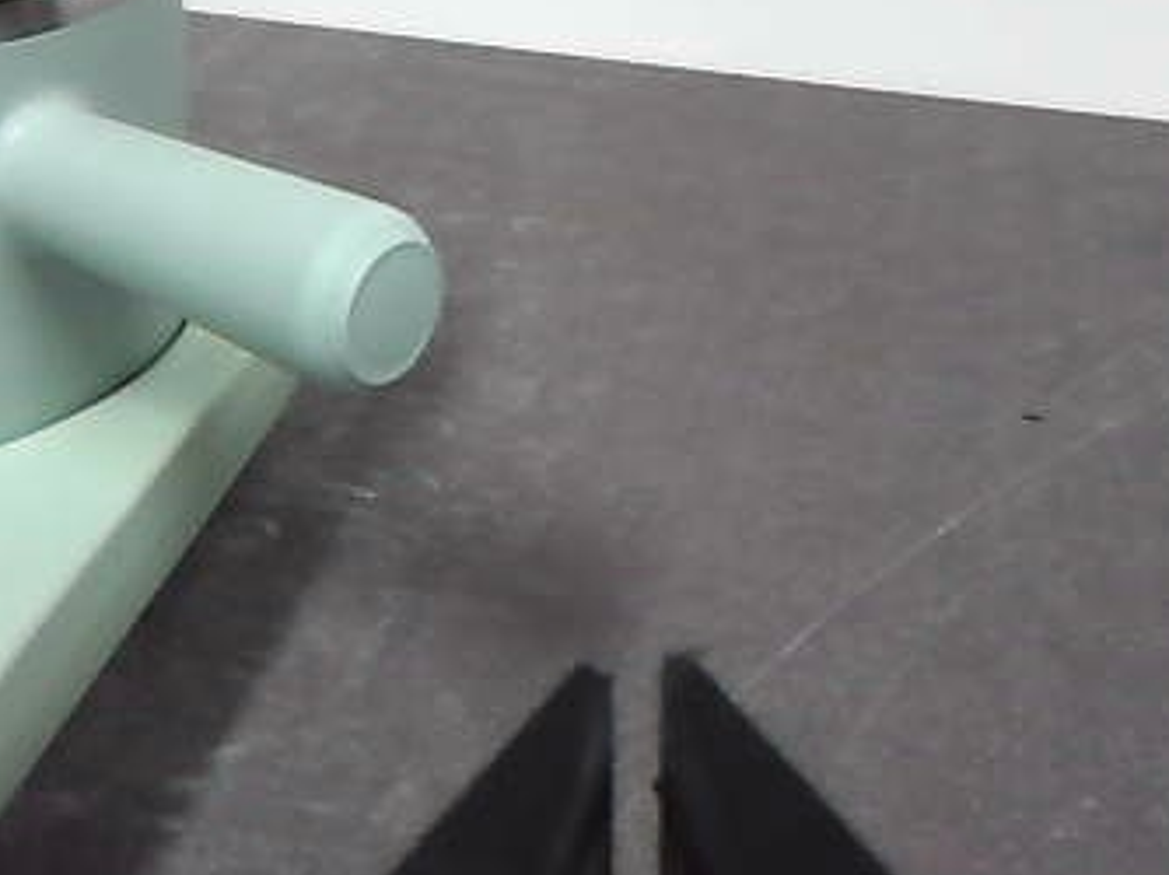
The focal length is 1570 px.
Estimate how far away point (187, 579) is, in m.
0.365
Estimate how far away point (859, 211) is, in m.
0.592
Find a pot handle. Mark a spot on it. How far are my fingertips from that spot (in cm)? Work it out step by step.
Where the fingertips would meet: pixel (642, 716), depth ≈ 12.3 cm
Pot handle: pixel (288, 264), depth ≈ 25.0 cm
Ahead = object depth - fingertip depth = 25.0 - 12.3 = 12.7 cm
Right of the fingertips ≈ -5.5 cm
Down from the fingertips ≈ -4.1 cm
Distance = sqrt(ahead^2 + right^2 + down^2) = sqrt(12.7^2 + (-5.5)^2 + (-4.1)^2) = 14.4 cm
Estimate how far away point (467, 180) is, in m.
0.592
